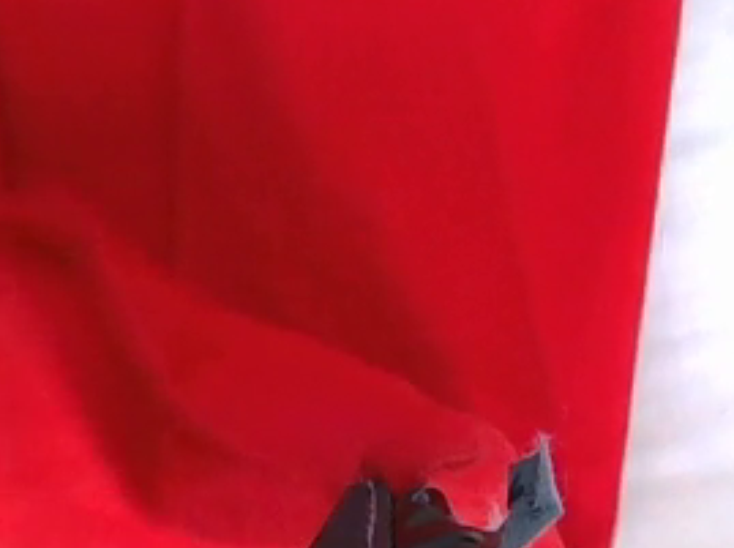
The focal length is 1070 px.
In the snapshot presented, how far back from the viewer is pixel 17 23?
0.774 feet

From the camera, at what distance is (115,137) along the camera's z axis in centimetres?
24.1

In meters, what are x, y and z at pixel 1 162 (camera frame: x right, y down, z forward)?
(-0.081, -0.024, 0.243)

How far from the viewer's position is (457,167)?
0.764ft

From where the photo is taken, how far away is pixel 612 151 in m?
0.233

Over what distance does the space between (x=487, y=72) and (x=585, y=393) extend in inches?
2.99

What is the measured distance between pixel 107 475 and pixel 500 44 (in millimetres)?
119

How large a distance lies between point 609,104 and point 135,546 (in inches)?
5.37

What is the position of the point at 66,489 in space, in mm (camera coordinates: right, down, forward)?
(-59, 43, 210)

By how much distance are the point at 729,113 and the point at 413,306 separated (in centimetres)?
8.1

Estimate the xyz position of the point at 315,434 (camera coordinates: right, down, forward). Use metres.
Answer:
(-0.009, 0.029, 0.190)

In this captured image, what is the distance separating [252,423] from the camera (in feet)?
0.627

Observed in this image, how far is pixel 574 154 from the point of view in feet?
0.764

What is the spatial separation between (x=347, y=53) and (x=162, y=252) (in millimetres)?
60

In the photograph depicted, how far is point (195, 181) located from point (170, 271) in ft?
0.069

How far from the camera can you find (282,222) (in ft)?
0.781

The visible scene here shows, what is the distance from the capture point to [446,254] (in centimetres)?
23.6

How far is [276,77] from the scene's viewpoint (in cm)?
23.1
